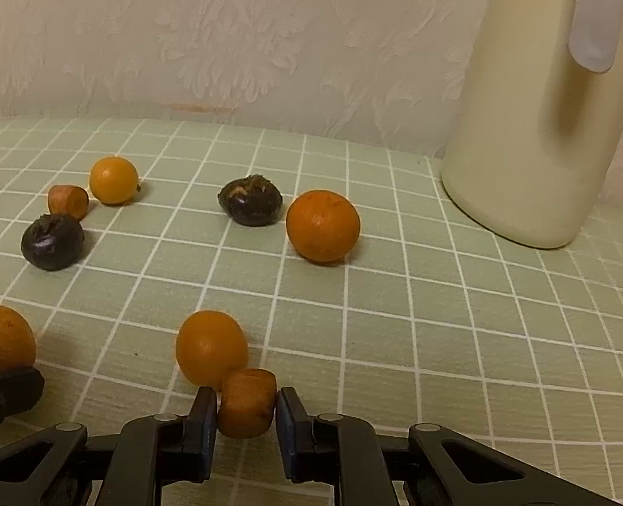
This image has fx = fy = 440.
measured depth of the spot at pixel 369,55: 0.373 m
the spot at pixel 369,55 to the spot at pixel 60,123 dist: 0.301 m
straight-line distance the spot at pixel 452,499 to the spot at pixel 160,128: 0.386 m
